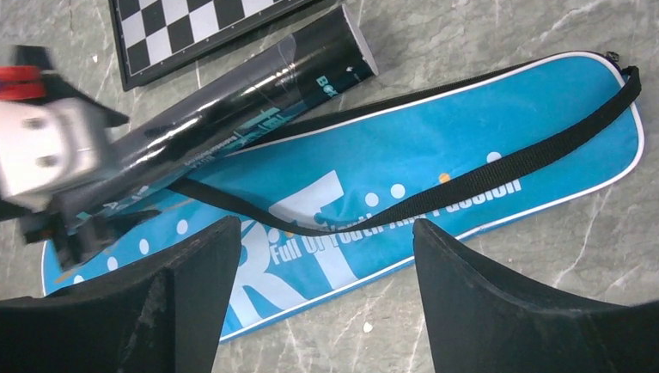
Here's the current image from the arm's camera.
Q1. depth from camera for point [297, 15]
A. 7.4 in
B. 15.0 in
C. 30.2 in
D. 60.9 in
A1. B

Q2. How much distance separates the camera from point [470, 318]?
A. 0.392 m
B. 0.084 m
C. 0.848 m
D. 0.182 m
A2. B

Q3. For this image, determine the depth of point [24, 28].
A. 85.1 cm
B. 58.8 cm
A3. B

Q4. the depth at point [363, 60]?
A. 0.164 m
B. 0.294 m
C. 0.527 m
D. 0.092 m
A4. B

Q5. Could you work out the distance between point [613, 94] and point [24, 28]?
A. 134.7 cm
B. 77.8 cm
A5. B

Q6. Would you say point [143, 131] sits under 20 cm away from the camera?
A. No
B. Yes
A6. A

